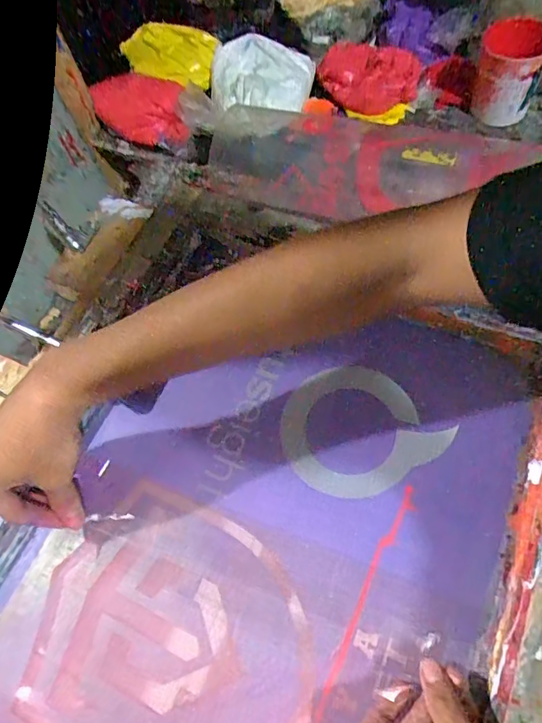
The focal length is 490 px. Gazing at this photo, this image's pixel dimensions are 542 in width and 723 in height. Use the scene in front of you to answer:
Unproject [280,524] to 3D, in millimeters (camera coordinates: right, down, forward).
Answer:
(8, 135, 404)

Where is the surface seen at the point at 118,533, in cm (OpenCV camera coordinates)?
(-12.9, 14.6, 41.3)

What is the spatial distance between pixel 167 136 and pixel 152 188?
0.072 m

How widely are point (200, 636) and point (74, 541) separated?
13.3 cm

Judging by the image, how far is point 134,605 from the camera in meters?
0.390

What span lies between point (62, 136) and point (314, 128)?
34.5cm

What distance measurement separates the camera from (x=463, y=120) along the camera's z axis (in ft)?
1.971

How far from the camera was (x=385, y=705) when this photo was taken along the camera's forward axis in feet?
1.054

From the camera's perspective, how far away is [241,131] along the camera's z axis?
618 mm

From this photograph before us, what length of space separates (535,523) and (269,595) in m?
0.206

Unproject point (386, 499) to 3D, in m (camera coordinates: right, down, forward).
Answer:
(0.095, 0.114, 0.401)

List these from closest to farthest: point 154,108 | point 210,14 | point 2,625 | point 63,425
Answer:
1. point 63,425
2. point 2,625
3. point 154,108
4. point 210,14

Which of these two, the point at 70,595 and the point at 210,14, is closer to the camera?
the point at 70,595

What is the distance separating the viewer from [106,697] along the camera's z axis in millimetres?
366

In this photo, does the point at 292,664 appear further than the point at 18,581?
No

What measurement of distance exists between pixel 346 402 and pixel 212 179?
359 mm

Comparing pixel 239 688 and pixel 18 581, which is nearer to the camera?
pixel 239 688

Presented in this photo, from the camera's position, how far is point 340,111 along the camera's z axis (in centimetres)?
63.7

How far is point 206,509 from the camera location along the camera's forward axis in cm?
41.7

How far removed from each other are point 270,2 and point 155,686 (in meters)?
0.853

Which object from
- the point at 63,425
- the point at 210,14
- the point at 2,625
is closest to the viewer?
the point at 63,425

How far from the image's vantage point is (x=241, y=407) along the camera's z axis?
1.487ft

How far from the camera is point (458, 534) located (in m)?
0.385
